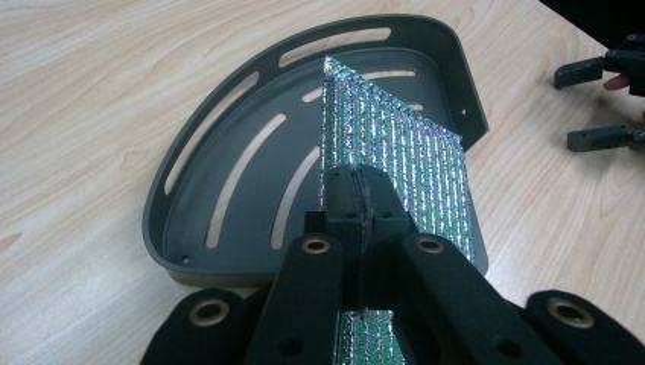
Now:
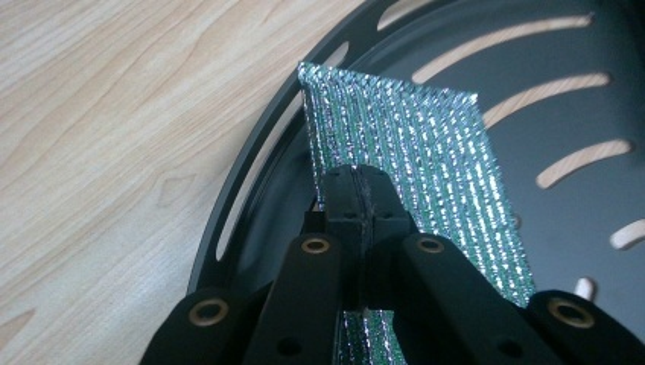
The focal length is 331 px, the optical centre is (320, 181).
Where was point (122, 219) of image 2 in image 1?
[93, 176]
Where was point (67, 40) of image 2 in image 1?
[53, 56]
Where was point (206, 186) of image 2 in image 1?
[157, 157]
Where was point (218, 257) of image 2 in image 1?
[165, 190]
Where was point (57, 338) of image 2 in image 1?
[38, 251]
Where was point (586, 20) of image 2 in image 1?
[413, 73]
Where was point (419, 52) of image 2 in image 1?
[308, 83]
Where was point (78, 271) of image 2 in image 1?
[57, 209]
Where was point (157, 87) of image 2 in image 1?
[123, 92]
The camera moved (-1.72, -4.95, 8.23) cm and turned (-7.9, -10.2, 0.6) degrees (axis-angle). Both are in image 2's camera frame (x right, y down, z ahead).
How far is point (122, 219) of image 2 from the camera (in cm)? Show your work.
In image 1: (93, 176)
Lens distortion: small
With the camera's turn undone = (93, 176) rotated by (7.9, 10.2, -0.6) degrees = (169, 134)
Parallax in y = 134 - 219 = -85 px
Pixels from centre = 134 - 181 = -47 px
Depth = (focal length * move down - pixels from centre * move ahead) / parallax = (331 * (-4.95) - (-47) * 8.23) / (-85) = (-1638.45 - (-386.81)) / (-85) = -1251.64 / (-85) = 14.7 cm
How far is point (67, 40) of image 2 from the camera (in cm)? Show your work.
In image 1: (53, 56)
Lens distortion: small
With the camera's turn undone = (53, 56) rotated by (7.9, 10.2, -0.6) degrees = (126, 22)
Parallax in x = 126 - 67 = 59 px
Pixels from centre = 126 - 320 = -194 px
Depth = (focal length * move right - pixels from centre * move ahead) / parallax = (331 * (-1.72) - (-194) * 8.23) / 59 = (-569.32 - (-1596.62)) / 59 = 1027.3 / 59 = 17.4 cm
